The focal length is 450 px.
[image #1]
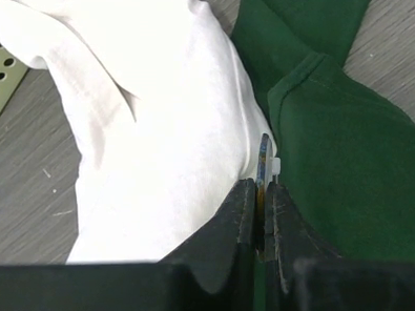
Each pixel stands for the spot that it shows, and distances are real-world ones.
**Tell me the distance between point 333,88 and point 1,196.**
Roughly 32.0 centimeters.

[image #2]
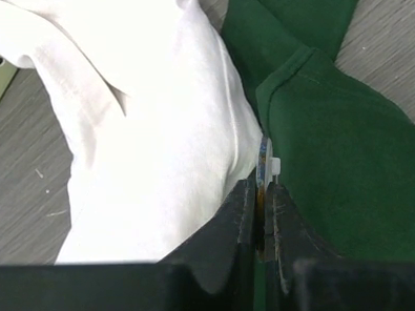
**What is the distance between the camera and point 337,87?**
Roughly 22.2 centimeters.

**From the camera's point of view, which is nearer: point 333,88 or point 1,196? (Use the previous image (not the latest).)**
Point 333,88.

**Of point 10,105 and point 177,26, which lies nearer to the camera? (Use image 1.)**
Point 177,26.

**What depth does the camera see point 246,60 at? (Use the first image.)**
Roughly 29.0 centimeters.

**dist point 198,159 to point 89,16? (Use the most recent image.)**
Roughly 15.3 centimeters.

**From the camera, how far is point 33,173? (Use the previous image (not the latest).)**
Roughly 40.3 centimeters.

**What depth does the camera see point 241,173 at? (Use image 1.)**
Roughly 21.4 centimeters.

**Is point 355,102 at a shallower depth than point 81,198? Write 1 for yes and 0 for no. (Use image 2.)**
1

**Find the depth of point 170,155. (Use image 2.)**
Roughly 22.1 centimeters.

